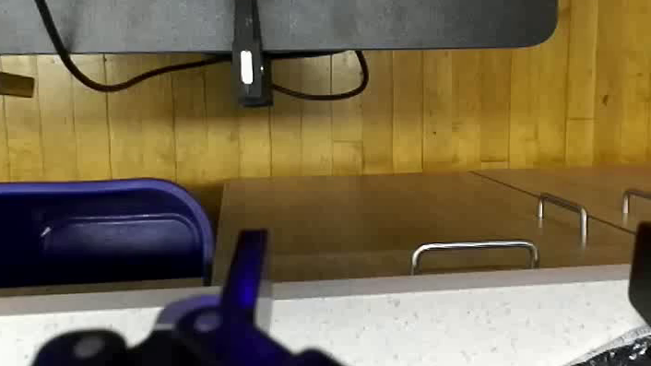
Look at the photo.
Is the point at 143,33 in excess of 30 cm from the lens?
yes
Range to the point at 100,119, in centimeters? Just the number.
123.4
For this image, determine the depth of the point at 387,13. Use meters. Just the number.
0.439
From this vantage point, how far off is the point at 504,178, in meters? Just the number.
1.170
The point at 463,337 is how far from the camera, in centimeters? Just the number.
42.7
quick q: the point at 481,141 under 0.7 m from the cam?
no
